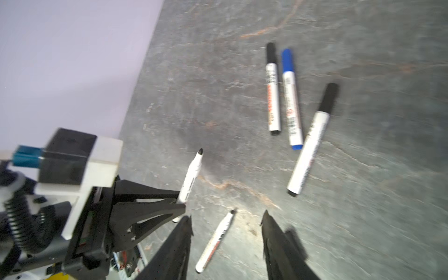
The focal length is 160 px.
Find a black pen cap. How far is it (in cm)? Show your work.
Pixel: (332, 90)
Endpoints: (324, 111), (334, 83)
Span in pixels = √((334 - 324)² + (111 - 83)²) = 30 px
Actual span ≈ 3.4 cm
Depth = focal length × actual span / span in pixels = 160 × 3.4 / 30 = 18.1 cm
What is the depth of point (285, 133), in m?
0.224
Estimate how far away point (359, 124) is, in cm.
17.7
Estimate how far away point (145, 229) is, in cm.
19.5
